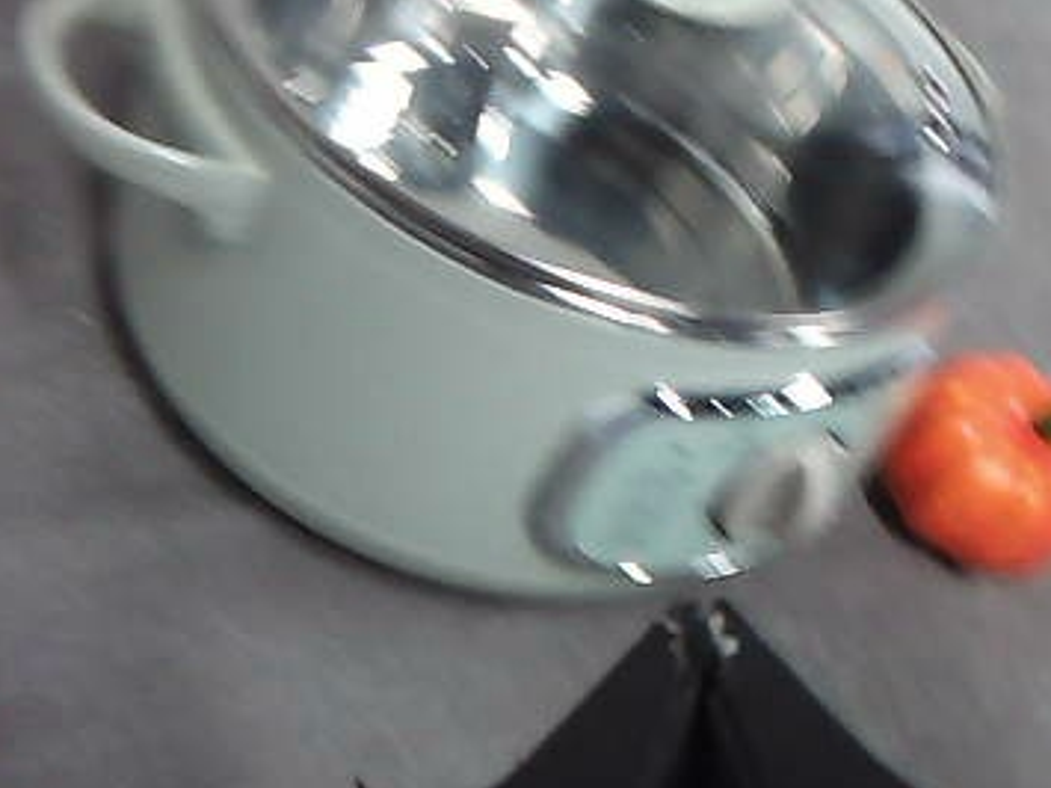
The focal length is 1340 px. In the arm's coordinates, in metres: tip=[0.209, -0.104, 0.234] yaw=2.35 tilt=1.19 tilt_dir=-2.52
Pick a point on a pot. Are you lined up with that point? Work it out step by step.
Pot: at (445, 359)
Where the gripper would land if lowered vertically: below the picture
Offset right in the picture ≈ -0.018 m
Offset up in the picture ≈ 0.151 m
Picture right, in the arm's axes = (cos(yaw), sin(yaw)) = (cos(2.35), sin(2.35)) = (-0.703, 0.711)
Picture up, in the arm's axes = (-sin(yaw), cos(yaw)) = (-0.711, -0.703)
Move = offset right × picture right + offset up × picture up = -0.018 × (-0.703, 0.711) + 0.151 × (-0.711, -0.703) = (-0.095, -0.119) m
Goal = tip + move = (0.209, -0.104) + (-0.095, -0.119) = (0.114, -0.223) m
Length of the move = √((-0.095)² + (-0.119)²) = 0.152 m
Lined up (within 0.02 m)? 0.152 ≥ 0.02, so no
